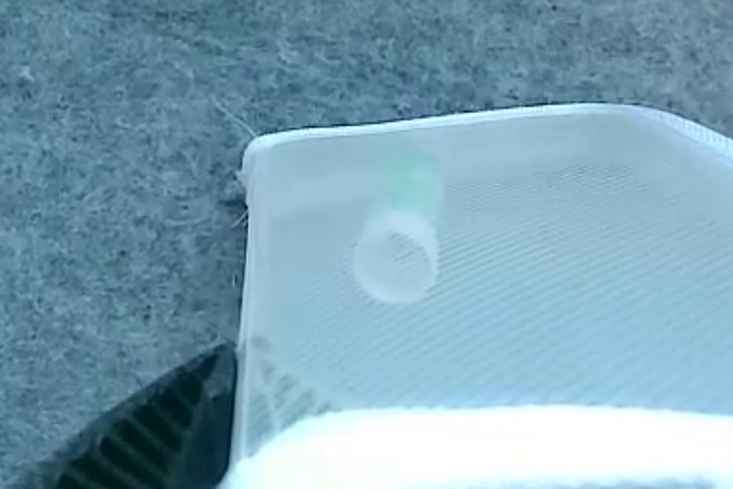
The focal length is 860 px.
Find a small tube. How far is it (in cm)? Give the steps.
Position in the image: (397, 245)
Opposite edges: (393, 303), (401, 152)
Size in the image = sqrt((401 - 393)**2 + (303 - 152)**2) = 151 px
Actual size ~ 4.4 cm
Depth = focal length * actual size / size in the image = 860 * 4.4 / 151 = 25.1 cm
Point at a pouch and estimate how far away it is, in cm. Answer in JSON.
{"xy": [571, 281], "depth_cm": 24.1}
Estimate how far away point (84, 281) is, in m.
0.27
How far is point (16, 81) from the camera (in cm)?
27.2
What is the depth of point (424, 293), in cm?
24.3
